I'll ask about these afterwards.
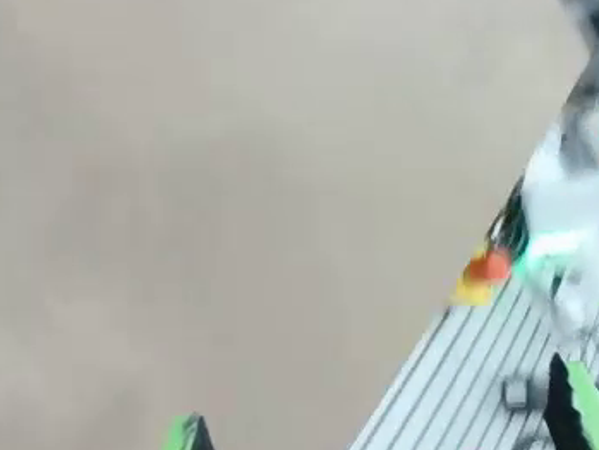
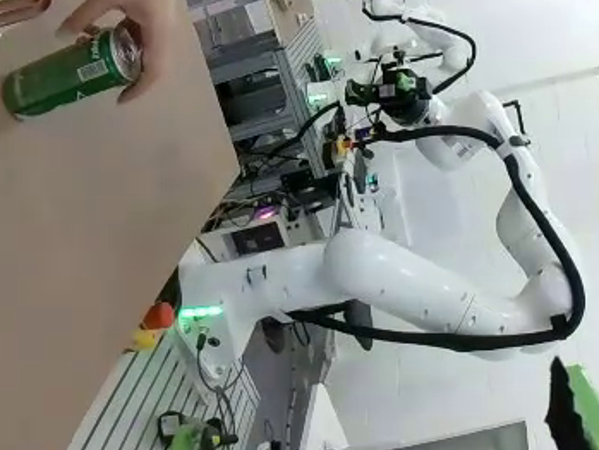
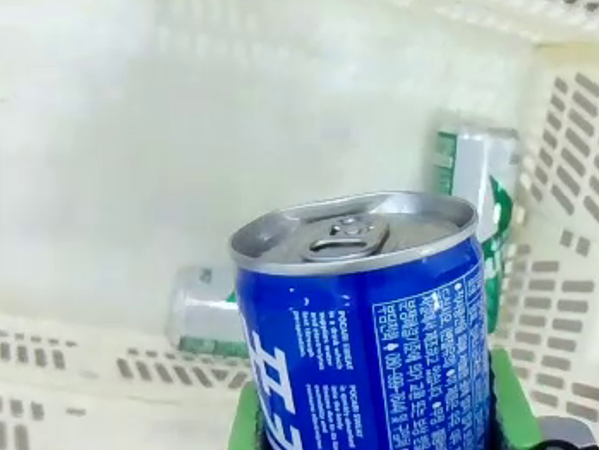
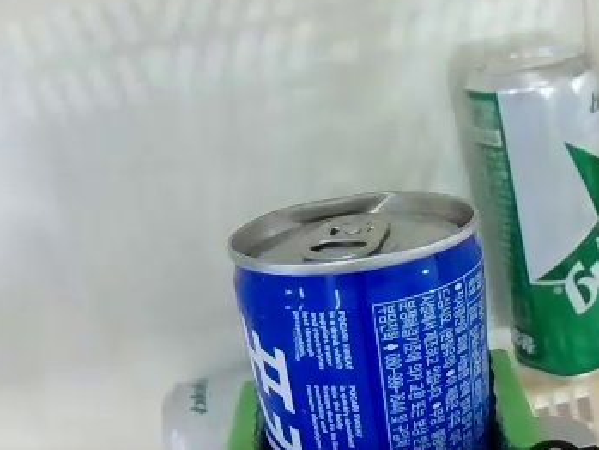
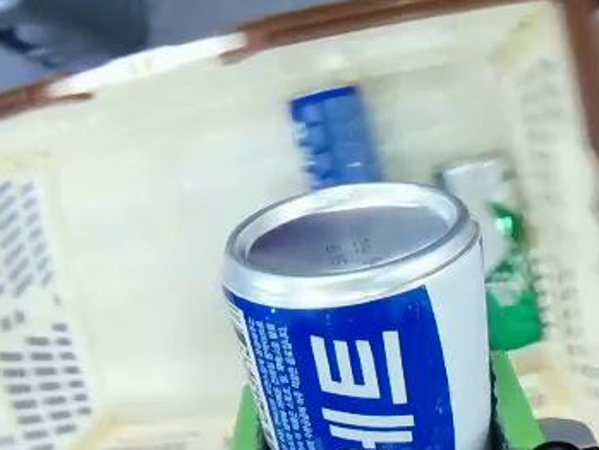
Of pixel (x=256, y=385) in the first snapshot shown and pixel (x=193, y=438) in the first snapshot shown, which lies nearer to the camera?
pixel (x=193, y=438) in the first snapshot shown
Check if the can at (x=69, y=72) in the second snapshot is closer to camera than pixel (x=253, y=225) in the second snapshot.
yes
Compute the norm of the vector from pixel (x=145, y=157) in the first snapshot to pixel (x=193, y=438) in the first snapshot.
0.310 meters
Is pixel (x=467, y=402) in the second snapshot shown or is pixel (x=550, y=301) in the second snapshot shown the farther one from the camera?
pixel (x=467, y=402) in the second snapshot shown
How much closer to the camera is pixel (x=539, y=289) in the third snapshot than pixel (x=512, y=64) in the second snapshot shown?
3.649 meters
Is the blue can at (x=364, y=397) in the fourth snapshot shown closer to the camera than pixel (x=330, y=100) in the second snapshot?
yes
